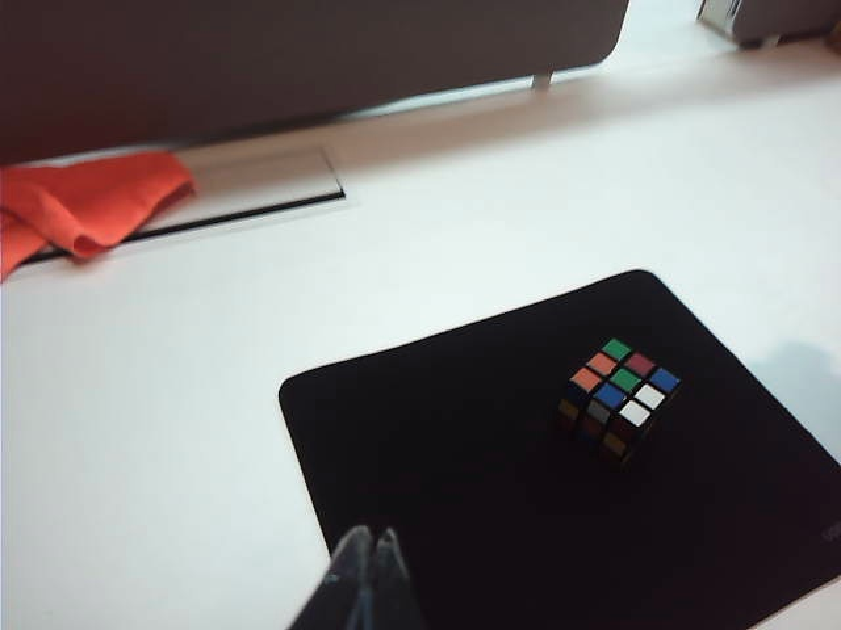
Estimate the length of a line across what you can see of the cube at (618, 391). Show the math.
Real size: about 7.7 cm
Edges: (582, 442), (645, 354)
Size in pixels = sqrt((645 - 582)^2 + (442 - 354)^2) = 108 px
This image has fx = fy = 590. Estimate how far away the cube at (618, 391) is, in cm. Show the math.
Depth = focal length * real size / size in pixels = 590 * 7.7 / 108 = 42.1 cm
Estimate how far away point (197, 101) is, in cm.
62.1
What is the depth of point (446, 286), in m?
0.55
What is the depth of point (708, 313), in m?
0.54
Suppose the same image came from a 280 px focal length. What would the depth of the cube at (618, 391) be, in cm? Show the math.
Depth = focal length * real size / size in pixels = 280 * 7.7 / 108 = 20.0 cm
